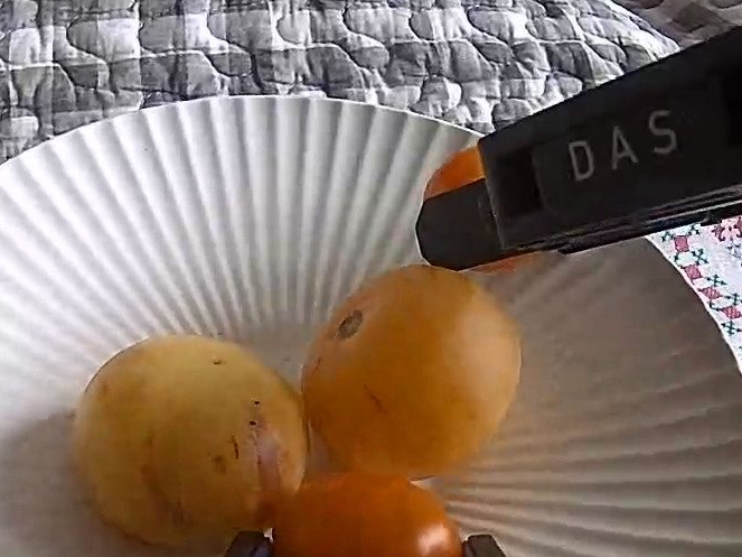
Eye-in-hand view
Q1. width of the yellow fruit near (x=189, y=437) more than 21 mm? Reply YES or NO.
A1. YES

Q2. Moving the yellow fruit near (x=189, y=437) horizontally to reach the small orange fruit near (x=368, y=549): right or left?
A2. Right

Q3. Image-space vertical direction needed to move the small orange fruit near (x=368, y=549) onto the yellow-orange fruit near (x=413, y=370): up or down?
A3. Up

